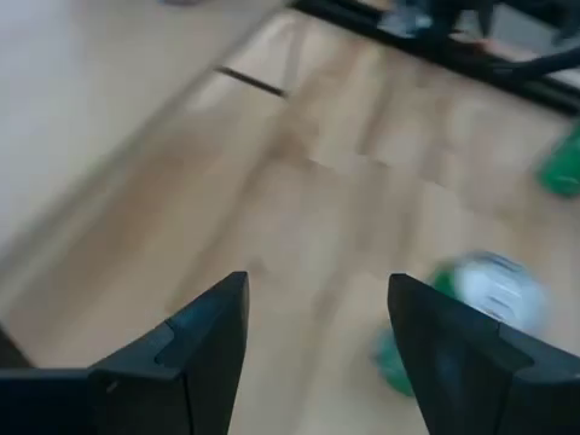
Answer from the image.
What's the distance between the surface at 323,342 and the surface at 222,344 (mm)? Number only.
247

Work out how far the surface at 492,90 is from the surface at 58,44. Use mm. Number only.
603

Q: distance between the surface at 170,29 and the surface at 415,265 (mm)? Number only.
287

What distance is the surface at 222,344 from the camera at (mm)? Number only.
76

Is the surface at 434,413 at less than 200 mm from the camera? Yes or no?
Yes

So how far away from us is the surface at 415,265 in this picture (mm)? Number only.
374

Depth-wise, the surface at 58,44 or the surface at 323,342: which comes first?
surface at 58,44

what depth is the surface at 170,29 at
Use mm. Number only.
272

